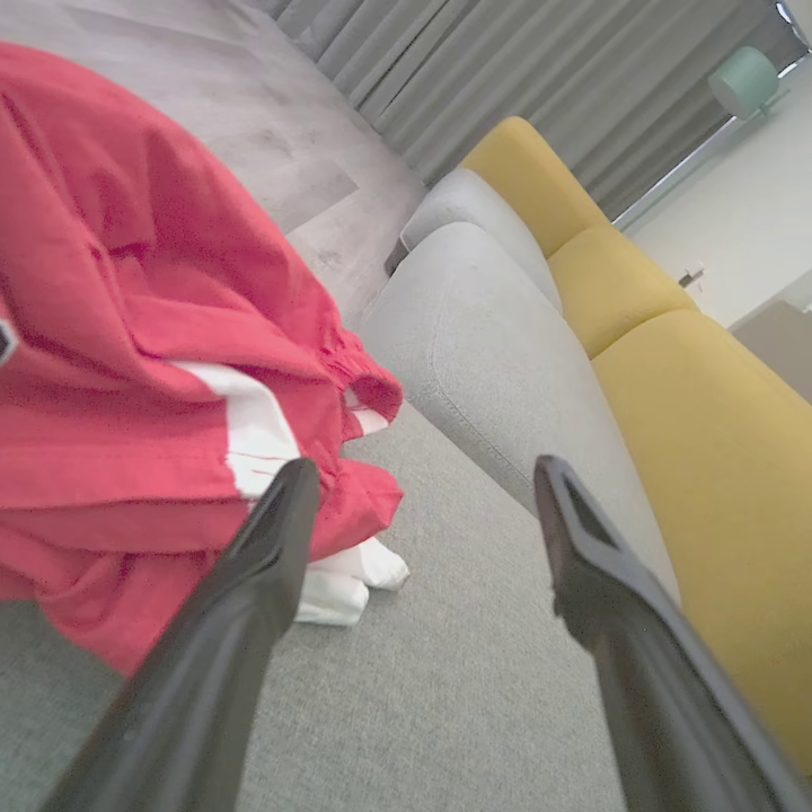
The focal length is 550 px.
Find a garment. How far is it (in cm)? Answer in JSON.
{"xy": [29, 347], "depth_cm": 11.9}
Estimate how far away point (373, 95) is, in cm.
316.5
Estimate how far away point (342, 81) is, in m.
3.131
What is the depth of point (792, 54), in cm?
292.0
